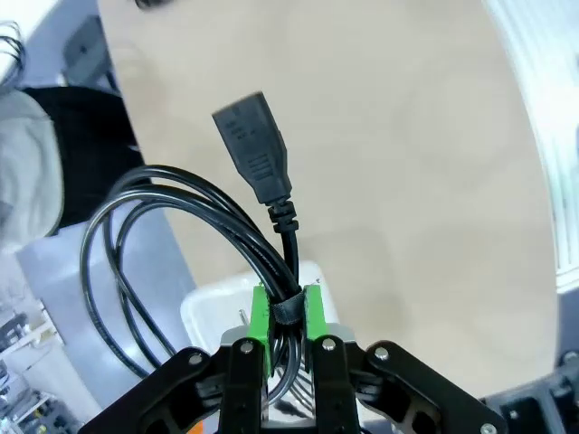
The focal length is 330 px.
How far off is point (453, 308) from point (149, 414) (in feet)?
1.583

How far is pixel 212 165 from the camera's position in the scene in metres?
0.499

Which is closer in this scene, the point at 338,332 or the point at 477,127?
the point at 338,332

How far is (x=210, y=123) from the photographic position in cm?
48.1

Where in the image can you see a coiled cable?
[256,155]

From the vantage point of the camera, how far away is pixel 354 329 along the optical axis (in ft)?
1.664

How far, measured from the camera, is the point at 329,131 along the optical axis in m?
0.436

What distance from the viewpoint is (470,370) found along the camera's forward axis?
18.47 inches

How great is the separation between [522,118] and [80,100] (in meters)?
0.877

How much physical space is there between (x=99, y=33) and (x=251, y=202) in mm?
1142

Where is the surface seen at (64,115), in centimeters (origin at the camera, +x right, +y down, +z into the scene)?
(-49.5, -23.8, 57.8)

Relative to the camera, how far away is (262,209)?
49.5 centimetres

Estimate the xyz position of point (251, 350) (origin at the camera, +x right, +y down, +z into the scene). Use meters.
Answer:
(-0.012, 0.042, 0.102)

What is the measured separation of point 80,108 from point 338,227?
0.641 meters

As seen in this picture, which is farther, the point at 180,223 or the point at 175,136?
the point at 180,223

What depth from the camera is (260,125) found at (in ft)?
0.419

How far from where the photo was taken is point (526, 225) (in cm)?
38.8

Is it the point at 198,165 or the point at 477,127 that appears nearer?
the point at 477,127
